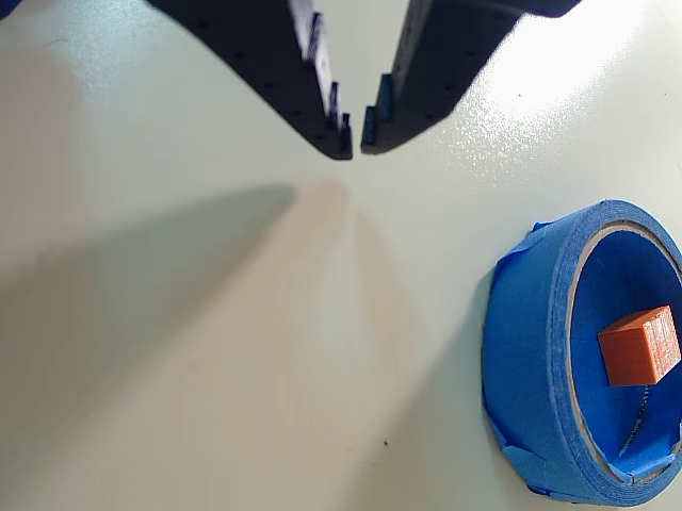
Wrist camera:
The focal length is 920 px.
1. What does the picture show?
A dark gripper points over a pale surface, with a roll of blue tape at the right that has a small orange block inside it.
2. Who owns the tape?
Can't tell from the photo.
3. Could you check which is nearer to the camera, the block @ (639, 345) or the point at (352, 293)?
the point at (352, 293)
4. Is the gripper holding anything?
No, it's empty.
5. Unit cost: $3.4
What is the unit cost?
The unit cost is $3.4.
